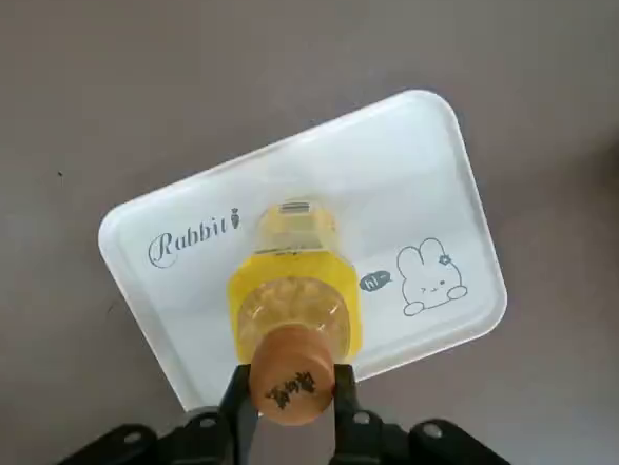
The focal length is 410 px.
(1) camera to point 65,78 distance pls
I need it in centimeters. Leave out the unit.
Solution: 32.0
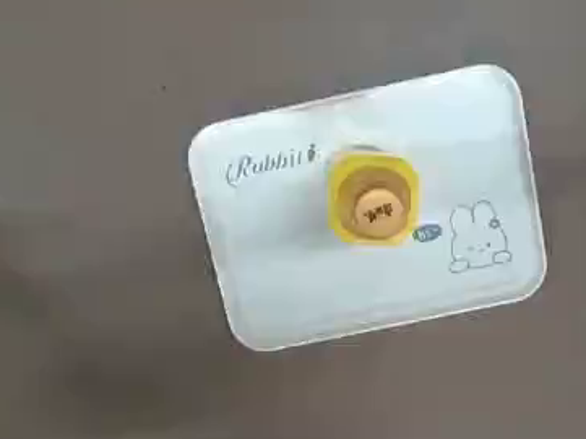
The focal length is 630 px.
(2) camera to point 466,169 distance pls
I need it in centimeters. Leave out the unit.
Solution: 57.6
